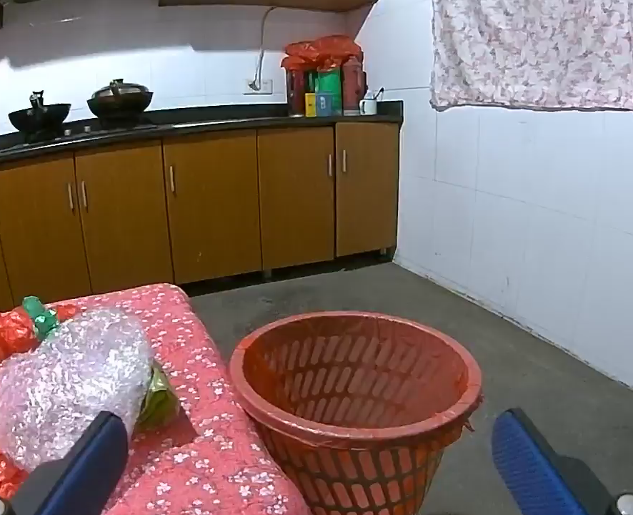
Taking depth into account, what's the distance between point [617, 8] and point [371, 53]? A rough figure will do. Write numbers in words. One hundred forty-eight centimetres.
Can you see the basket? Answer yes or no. Yes.
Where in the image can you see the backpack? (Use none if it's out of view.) none
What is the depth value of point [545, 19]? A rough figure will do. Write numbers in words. One hundred twenty-six centimetres.
